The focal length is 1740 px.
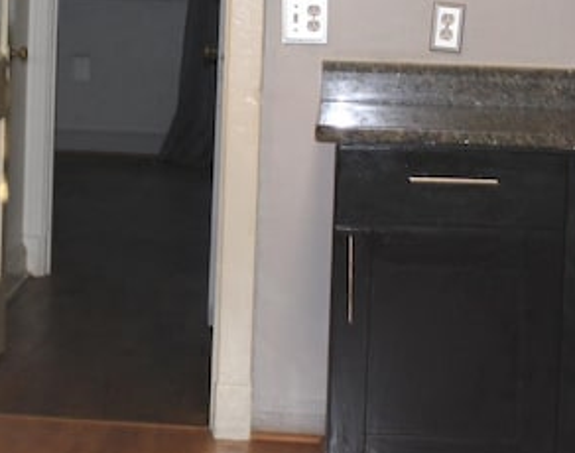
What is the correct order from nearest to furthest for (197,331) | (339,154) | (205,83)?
(339,154) < (197,331) < (205,83)

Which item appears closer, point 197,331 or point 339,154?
point 339,154

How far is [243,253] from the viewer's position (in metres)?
4.75

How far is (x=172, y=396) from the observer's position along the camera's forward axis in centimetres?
521

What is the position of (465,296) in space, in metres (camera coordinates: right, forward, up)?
(0.42, 4.22, -0.17)

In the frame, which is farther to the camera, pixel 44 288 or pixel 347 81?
pixel 44 288

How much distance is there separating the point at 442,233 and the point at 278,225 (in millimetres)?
675

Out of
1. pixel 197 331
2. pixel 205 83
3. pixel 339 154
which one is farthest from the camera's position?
pixel 205 83

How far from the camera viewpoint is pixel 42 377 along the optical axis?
5.37m

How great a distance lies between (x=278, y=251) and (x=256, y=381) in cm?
37

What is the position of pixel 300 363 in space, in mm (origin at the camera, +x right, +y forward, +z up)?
(34, 4817, -374)

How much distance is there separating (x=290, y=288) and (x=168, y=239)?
3.10m

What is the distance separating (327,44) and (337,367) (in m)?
0.93

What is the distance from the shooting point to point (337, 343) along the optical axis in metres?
4.24

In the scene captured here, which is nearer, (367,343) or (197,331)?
(367,343)

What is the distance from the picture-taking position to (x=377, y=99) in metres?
4.67

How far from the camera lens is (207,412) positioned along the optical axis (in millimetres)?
5056

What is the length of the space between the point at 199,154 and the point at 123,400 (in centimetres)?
484

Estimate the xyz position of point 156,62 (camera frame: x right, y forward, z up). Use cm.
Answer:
(-75, 1001, 95)

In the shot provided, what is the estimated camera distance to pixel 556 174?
419 centimetres

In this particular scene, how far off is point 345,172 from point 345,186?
0.11 feet

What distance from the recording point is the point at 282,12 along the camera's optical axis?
4.67m

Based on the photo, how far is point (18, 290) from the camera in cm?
654
